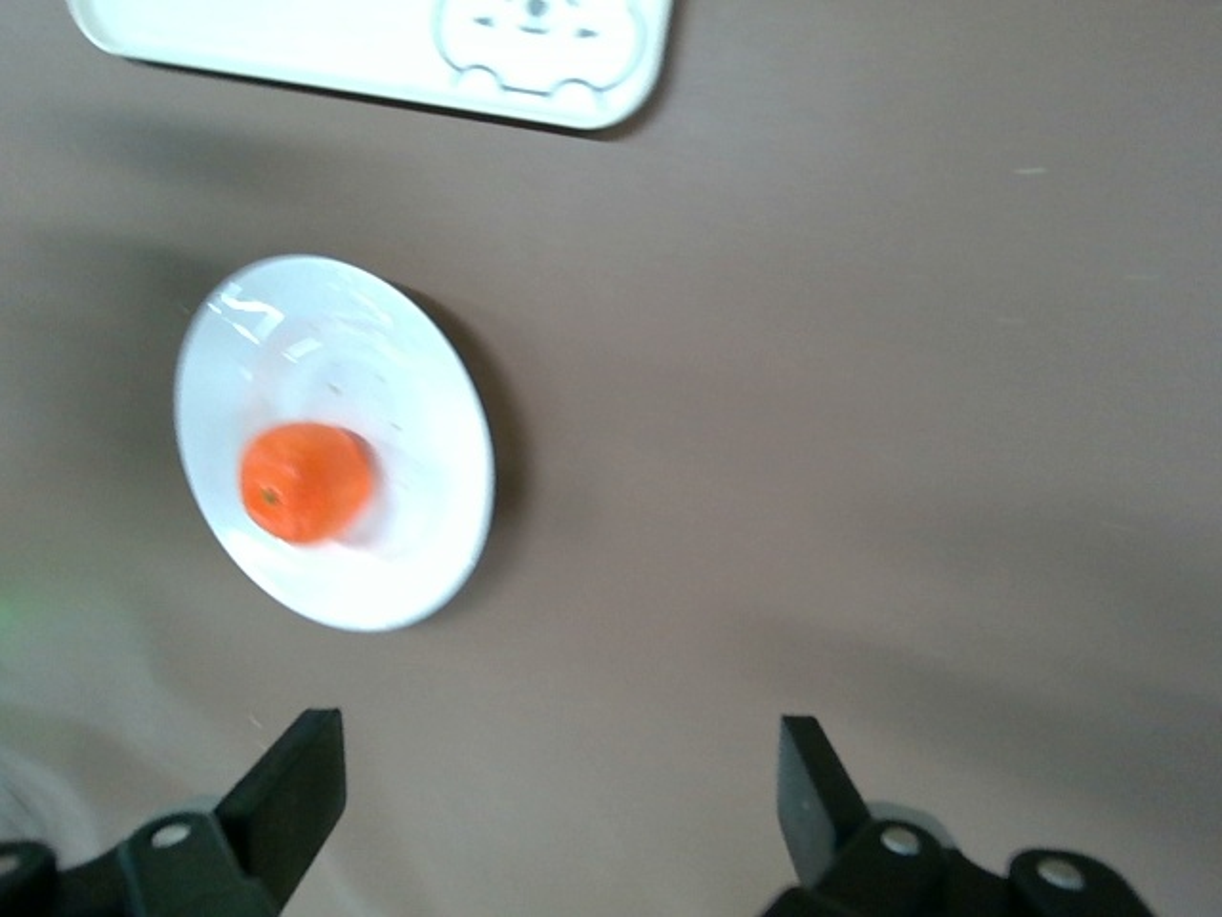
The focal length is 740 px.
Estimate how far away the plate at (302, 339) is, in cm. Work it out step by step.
Physical size: about 22.8 cm
Opposite edges: (247, 267), (422, 617)
Apparent size = sqrt((422 - 247)^2 + (617 - 267)^2) = 391 px
Distance from the camera = focal length * physical size / apparent size = 740 * 22.8 / 391 = 43.2 cm
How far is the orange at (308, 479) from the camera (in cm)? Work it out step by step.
Physical size: about 7.2 cm
Opposite edges: (308, 423), (308, 543)
Apparent size = 543 - 423 = 120 px
Distance from the camera = focal length * physical size / apparent size = 740 * 7.2 / 120 = 44.4 cm
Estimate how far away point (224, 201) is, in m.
0.462
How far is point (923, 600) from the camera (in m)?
0.373
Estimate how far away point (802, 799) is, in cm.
12.7
